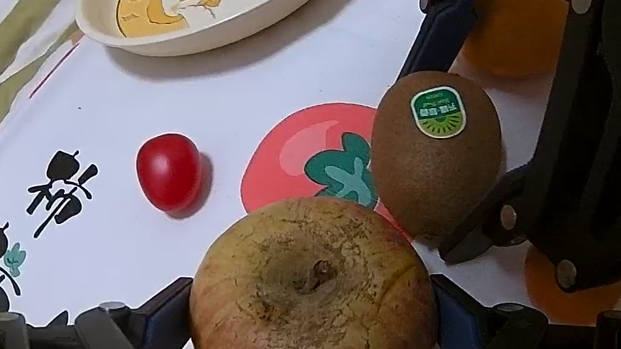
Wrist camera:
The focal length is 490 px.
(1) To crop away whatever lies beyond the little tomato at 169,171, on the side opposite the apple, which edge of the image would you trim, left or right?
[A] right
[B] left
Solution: B
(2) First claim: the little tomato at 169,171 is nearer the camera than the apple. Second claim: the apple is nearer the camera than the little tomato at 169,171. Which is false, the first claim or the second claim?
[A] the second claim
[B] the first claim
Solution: B
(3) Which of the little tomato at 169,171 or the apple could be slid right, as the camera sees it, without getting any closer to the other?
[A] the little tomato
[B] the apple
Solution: B
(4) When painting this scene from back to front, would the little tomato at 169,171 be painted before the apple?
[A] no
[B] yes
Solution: B
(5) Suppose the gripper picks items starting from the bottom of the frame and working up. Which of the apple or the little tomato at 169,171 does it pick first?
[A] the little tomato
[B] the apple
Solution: B
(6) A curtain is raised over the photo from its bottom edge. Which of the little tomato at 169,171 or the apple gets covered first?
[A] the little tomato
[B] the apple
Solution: B
